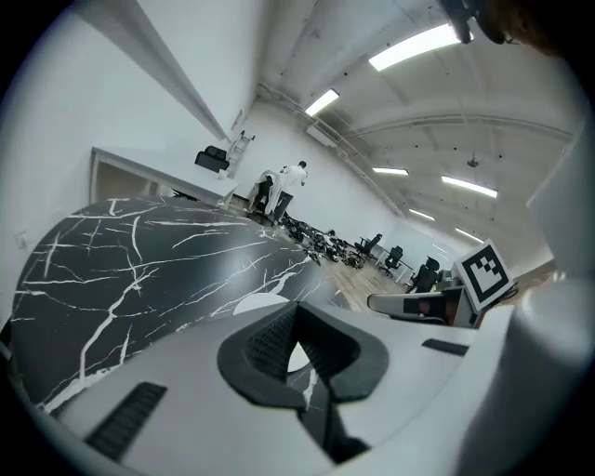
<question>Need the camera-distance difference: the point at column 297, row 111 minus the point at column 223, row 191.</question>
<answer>221 cm</answer>
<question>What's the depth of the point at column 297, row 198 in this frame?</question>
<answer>438 cm</answer>
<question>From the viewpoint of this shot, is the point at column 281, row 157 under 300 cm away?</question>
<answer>nope</answer>
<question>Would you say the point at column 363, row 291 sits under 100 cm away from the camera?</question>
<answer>nope</answer>
